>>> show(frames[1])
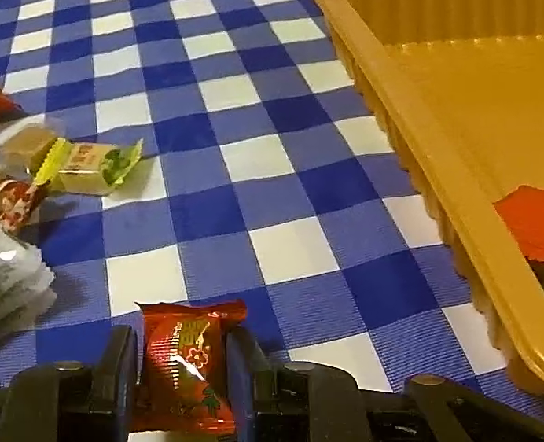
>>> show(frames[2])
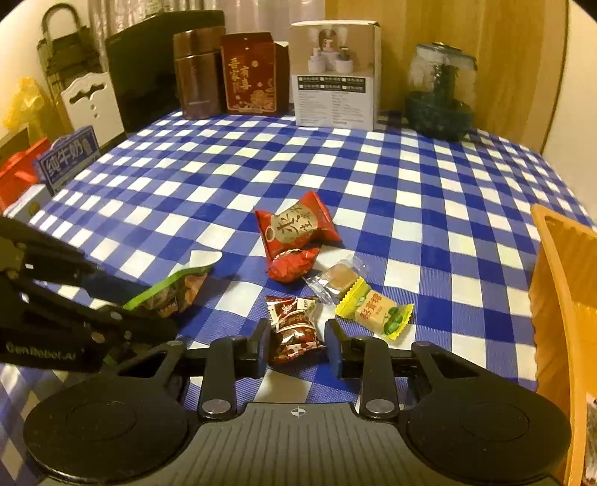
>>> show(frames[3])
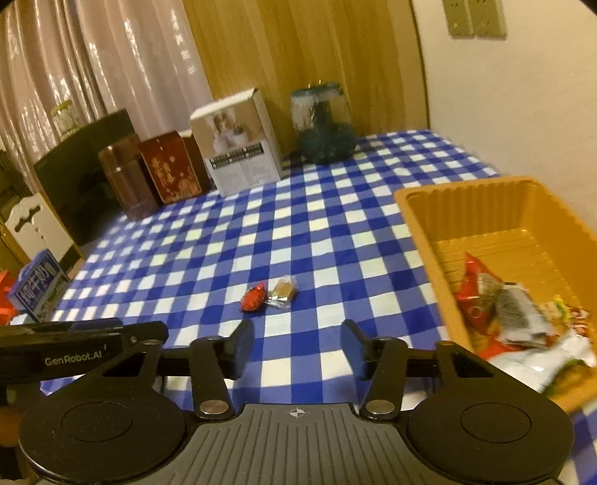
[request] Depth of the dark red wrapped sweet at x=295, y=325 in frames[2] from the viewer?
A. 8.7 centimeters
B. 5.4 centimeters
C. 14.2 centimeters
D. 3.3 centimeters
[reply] C. 14.2 centimeters
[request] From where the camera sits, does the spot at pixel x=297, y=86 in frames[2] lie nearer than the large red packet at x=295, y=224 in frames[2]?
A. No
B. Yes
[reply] A. No
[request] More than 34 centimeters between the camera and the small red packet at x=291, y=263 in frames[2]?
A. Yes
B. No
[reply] B. No
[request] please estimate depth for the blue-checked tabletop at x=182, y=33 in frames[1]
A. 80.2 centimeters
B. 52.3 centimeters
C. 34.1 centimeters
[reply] C. 34.1 centimeters
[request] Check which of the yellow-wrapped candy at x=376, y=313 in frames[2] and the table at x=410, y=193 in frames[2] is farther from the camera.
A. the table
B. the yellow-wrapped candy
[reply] A. the table
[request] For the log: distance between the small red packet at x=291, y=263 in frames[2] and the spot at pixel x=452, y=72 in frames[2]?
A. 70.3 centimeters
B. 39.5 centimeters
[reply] B. 39.5 centimeters
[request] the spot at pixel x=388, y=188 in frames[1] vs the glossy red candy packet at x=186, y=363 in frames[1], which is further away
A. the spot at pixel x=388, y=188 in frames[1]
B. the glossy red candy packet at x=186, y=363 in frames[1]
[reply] A. the spot at pixel x=388, y=188 in frames[1]
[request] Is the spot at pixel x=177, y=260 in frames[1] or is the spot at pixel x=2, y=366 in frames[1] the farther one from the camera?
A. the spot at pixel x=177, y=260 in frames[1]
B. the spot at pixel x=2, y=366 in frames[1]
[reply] A. the spot at pixel x=177, y=260 in frames[1]
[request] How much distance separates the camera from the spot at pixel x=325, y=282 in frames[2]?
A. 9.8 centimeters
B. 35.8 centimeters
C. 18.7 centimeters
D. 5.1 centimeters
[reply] C. 18.7 centimeters
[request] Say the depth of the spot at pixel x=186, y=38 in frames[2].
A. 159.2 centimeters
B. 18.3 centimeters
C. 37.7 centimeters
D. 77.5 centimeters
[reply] C. 37.7 centimeters
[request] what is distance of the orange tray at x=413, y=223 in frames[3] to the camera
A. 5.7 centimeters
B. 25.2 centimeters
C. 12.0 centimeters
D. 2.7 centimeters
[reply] B. 25.2 centimeters
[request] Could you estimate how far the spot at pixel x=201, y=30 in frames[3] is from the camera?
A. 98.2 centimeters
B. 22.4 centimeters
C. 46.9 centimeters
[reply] C. 46.9 centimeters
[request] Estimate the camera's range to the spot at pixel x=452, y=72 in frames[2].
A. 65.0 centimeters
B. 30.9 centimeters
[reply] B. 30.9 centimeters
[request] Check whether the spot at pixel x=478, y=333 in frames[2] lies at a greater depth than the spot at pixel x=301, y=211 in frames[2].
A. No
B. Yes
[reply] A. No
